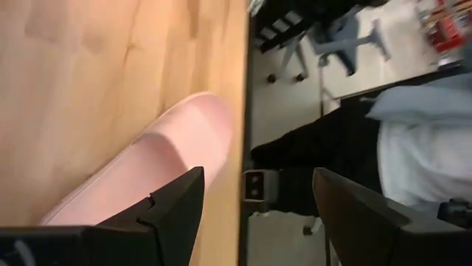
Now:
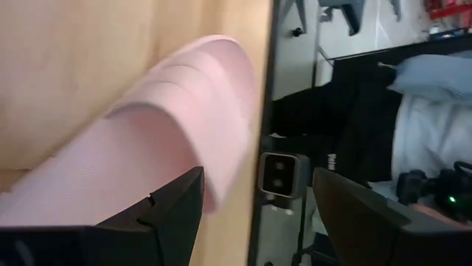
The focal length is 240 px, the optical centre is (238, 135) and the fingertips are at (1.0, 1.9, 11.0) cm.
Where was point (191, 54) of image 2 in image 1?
[184, 105]
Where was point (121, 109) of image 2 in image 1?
[141, 140]
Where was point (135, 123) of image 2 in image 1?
[149, 148]
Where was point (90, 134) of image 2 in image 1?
[124, 154]
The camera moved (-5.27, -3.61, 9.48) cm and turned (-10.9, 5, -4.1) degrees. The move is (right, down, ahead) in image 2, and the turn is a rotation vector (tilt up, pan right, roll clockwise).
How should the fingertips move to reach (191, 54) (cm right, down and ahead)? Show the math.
Match in image 1: (184, 105)
Lens distortion: small
With the camera's turn undone = (184, 105) rotated by (10.9, -5, 4.1) degrees = (163, 51)
Disparity in x = 163 - 191 = -28 px
Pixels from centre = 163 - 238 = -75 px
Depth = (focal length * move right - pixels from centre * move ahead) / disparity = (240 * (-5.27) - (-75) * 9.48) / (-28) = (-1264.8 - (-711)) / (-28) = -553.8 / (-28) = 19.8 cm
Right of the camera = (x - centre x) * depth / focal length = (191 - 238) * 19.8 / 240 = -3.9 cm
Down from the camera = (y - centre y) * depth / focal length = (54 - 135) * 19.8 / 240 = -6.7 cm
From the fingertips = (right, down, depth) - fingertips = (-3.9, -6.7, 19.8) - (1.0, 1.9, 11.0) = (-4.9, -8.6, 8.8) cm
If I closed now, would that point be between the fingertips? no
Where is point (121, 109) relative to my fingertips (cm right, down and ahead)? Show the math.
Match in image 1: (141, 140)
Lens distortion: small
With the camera's turn undone = (141, 140) rotated by (10.9, -5, 4.1) degrees = (115, 85)
Disparity in y = 85 - 109 = -24 px
Pixels from centre = 85 - 135 = -50 px
Depth = (focal length * move down - pixels from centre * move ahead) / disparity = (240 * (-3.61) - (-50) * 9.48) / (-24) = (-866.4 - (-474)) / (-24) = -392.4 / (-24) = 16.3 cm
Right of the camera = (x - centre x) * depth / focal length = (121 - 238) * 16.3 / 240 = -7.9 cm
Down from the camera = (y - centre y) * depth / focal length = (109 - 135) * 16.3 / 240 = -1.8 cm
From the fingertips = (right, down, depth) - fingertips = (-7.9, -1.8, 16.3) - (1.0, 1.9, 11.0) = (-8.9, -3.7, 5.3) cm
If I closed now, would that point be between the fingertips? no
